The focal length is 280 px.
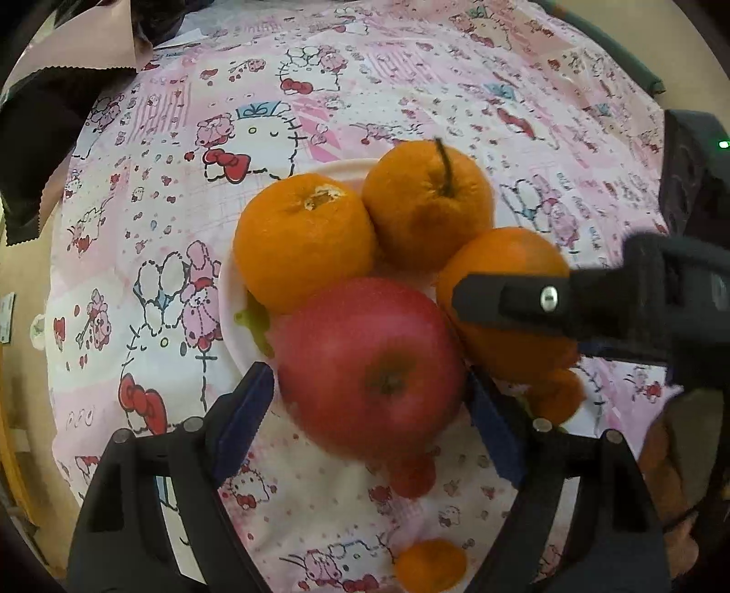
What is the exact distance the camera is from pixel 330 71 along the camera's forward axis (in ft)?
0.931

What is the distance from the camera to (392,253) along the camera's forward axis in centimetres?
15.5

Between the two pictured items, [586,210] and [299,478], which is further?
[586,210]

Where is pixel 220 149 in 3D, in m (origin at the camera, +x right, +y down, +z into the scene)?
(-0.140, -0.136, 0.217)

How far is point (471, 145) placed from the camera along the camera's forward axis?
0.256 m

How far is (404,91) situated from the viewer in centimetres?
27.9

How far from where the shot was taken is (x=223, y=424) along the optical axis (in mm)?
69

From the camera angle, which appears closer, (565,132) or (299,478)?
(299,478)

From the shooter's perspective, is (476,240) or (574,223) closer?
(476,240)

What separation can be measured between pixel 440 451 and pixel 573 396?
99 millimetres

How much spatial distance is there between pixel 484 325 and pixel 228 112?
32.4 cm

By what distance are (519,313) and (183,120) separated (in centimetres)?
36.6

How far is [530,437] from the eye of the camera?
65 mm

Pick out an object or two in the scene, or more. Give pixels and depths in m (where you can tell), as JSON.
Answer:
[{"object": "stem", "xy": [448, 178], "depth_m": 0.118}, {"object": "pink cartoon tablecloth", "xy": [320, 91], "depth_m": 0.266}, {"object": "white plate", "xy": [228, 292], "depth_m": 0.154}, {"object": "dark cloth", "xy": [41, 151]}, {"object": "red apple", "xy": [370, 361], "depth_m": 0.094}]

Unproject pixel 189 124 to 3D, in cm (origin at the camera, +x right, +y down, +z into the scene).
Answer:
(-20.1, -19.0, 22.8)

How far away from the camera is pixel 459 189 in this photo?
11.8 cm

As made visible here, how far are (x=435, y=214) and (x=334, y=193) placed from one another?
5.2cm

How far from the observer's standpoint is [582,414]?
0.168 metres
